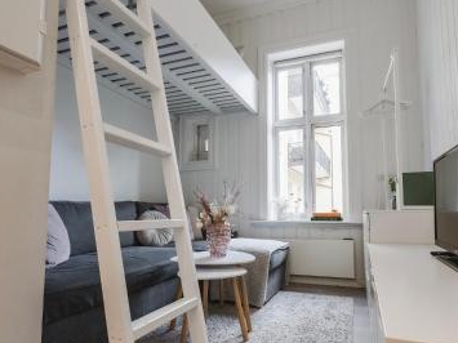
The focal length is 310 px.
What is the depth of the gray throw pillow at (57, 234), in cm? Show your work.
Opposite edges: (51, 203), (49, 267)
Real size ≈ 40.8 cm
Size in pixels = √((51 − 49)² + (267 − 203)²) = 64 px
Distance = focal length × real size / size in pixels = 310 × 40.8 / 64 = 197.6 cm
